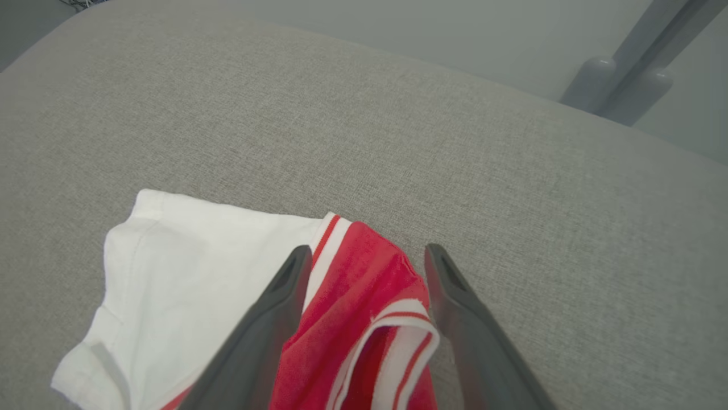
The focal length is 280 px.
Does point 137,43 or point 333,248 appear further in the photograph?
point 137,43

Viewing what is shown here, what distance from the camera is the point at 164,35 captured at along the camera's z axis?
0.27 meters

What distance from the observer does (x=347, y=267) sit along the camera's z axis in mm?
135

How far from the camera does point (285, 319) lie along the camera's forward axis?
0.08 m

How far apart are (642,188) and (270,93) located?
0.777ft

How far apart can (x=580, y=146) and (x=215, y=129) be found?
0.765 ft

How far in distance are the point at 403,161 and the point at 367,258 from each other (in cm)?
6.4

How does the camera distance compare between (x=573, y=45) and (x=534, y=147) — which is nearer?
(x=534, y=147)

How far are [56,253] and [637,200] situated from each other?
0.35 meters

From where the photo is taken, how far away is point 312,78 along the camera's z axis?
0.20 metres

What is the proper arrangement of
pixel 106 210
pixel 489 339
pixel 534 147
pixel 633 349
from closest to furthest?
pixel 489 339, pixel 633 349, pixel 534 147, pixel 106 210

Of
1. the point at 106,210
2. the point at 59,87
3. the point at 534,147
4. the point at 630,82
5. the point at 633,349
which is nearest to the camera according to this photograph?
the point at 633,349

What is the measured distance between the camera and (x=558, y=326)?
12.0cm

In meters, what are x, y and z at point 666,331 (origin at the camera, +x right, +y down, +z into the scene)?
(0.130, 0.044, 0.113)

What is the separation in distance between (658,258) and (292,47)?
0.27 m

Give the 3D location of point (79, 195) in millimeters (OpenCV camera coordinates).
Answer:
(-208, -24, 197)

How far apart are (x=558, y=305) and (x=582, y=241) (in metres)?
0.04

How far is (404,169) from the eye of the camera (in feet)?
0.53

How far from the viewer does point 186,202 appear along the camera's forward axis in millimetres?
173

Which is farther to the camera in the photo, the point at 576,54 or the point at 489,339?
the point at 576,54

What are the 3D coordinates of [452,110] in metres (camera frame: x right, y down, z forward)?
(0.056, -0.075, 0.176)

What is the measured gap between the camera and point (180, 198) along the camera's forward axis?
175 mm

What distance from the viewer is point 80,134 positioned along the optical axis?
0.743 ft
